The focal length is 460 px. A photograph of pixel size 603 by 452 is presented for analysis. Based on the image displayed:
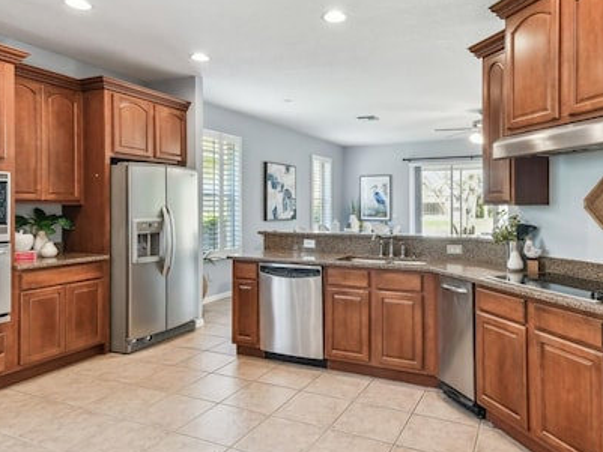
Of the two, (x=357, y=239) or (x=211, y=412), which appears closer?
(x=211, y=412)

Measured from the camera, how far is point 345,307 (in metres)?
3.69

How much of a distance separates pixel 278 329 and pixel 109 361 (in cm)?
151

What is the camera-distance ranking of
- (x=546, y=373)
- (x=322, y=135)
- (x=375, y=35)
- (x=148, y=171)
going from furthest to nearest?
(x=322, y=135), (x=148, y=171), (x=375, y=35), (x=546, y=373)

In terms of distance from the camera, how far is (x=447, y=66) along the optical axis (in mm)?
4447

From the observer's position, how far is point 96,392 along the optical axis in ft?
11.3

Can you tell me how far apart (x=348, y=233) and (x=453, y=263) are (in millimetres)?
1130

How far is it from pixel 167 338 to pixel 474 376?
3.00 m

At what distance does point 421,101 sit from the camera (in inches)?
233

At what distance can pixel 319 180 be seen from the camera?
30.6 ft

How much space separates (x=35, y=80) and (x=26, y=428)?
2.70 metres

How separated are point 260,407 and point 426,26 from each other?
300cm

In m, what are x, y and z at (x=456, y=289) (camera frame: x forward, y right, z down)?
(3.03, 1.02, 0.41)

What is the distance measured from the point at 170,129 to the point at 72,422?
2942 mm

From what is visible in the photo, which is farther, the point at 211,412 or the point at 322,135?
the point at 322,135

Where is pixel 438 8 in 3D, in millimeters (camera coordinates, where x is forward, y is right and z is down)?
(3109, 950, -1511)

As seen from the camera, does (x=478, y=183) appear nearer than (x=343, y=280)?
No

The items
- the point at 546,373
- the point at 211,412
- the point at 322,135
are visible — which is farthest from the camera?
the point at 322,135

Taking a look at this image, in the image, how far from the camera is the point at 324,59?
4249 millimetres

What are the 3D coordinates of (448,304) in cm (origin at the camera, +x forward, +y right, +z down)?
(313, 100, 53)

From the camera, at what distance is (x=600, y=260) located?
8.80ft

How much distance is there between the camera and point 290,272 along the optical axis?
153 inches

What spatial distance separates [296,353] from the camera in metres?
3.92
